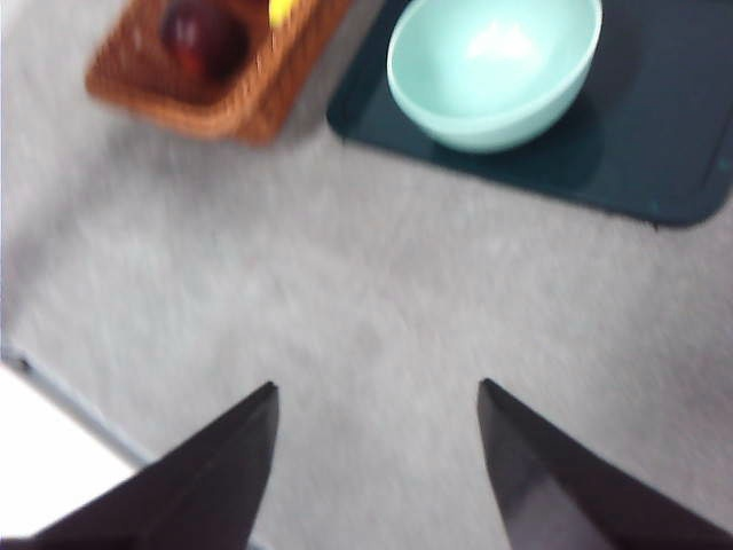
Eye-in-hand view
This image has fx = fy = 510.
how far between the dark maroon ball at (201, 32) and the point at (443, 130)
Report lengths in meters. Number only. 0.235
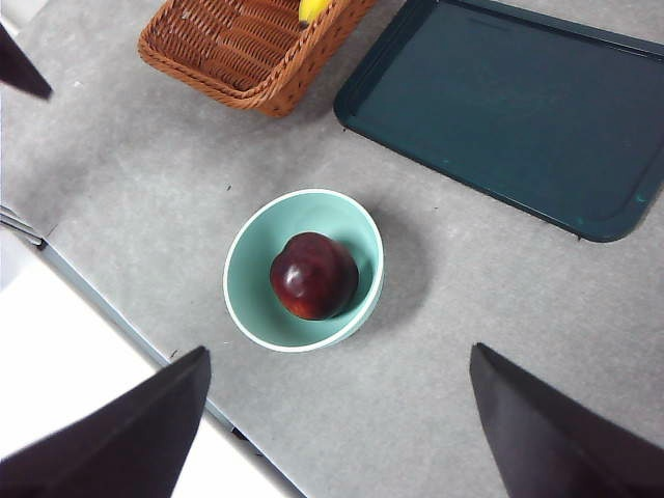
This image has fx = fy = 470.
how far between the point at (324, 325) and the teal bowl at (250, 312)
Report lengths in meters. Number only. 0.058
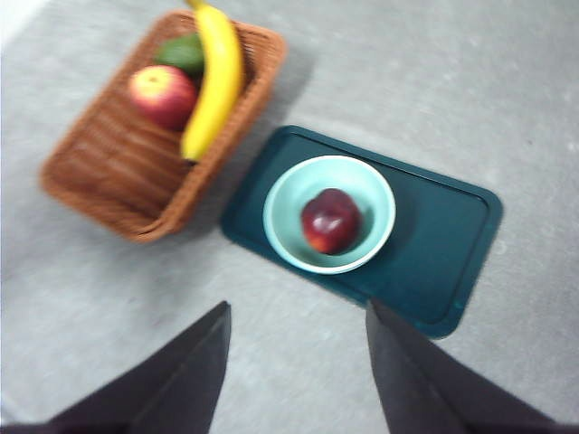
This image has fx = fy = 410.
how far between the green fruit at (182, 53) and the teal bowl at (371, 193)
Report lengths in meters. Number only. 0.293
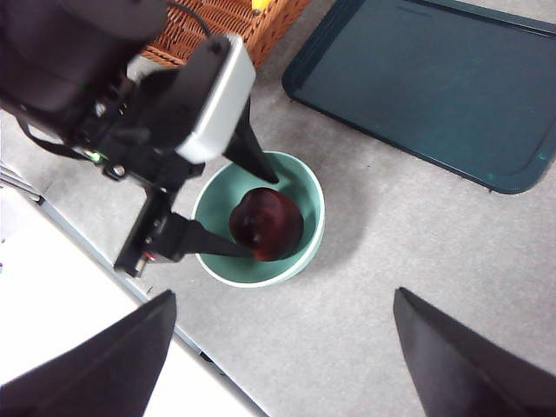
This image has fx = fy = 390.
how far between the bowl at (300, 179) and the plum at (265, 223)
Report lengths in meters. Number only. 0.056
